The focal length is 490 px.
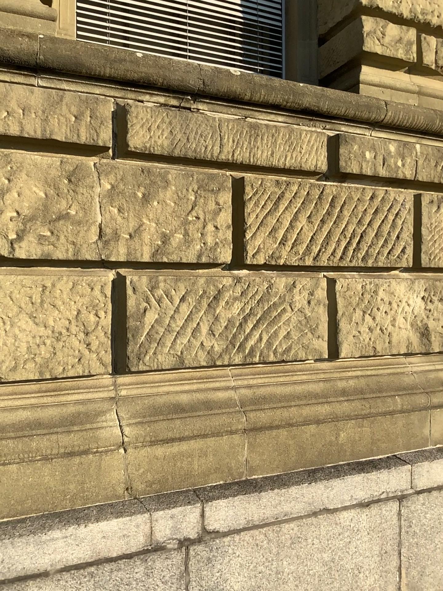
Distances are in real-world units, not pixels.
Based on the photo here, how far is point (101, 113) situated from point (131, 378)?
47.4 inches

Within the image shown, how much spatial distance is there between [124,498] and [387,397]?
152cm

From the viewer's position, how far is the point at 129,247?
2.21 metres

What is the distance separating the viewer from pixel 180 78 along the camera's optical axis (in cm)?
231

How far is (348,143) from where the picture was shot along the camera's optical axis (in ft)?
8.84

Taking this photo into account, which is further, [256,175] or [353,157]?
[353,157]

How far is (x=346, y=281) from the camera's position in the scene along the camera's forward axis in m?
2.73

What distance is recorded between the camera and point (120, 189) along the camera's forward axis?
7.19 ft

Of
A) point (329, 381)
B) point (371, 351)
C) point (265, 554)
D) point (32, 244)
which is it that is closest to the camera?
point (32, 244)

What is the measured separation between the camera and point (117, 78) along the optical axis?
2.25 metres

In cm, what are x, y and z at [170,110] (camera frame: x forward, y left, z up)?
(231, 23, 84)

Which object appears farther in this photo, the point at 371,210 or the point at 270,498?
the point at 371,210

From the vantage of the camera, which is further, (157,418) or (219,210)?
(219,210)

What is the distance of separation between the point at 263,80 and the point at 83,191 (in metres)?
1.09

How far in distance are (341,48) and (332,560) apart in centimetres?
286

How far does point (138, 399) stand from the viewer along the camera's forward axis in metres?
2.25

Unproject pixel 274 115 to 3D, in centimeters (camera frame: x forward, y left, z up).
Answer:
(255, -28, 90)

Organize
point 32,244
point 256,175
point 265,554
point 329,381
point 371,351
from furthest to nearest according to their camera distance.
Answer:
point 371,351 > point 329,381 > point 256,175 > point 265,554 > point 32,244

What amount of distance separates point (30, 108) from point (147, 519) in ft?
5.78

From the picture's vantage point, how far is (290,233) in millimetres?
2564

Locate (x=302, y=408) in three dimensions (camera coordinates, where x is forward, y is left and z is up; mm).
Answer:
(2521, -420, -615)

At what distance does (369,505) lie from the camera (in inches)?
97.5

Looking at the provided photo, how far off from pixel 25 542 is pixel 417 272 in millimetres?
2434
